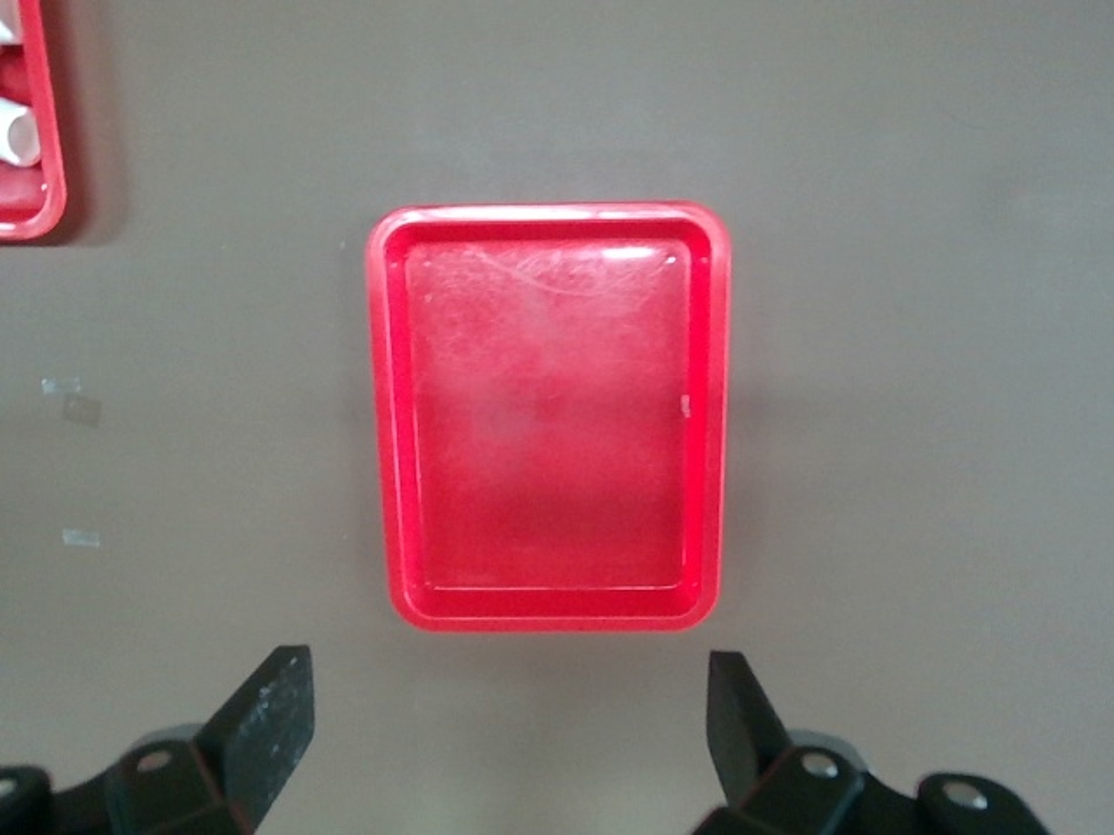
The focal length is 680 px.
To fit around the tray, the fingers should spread 27 cm.
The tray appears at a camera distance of 49 cm.
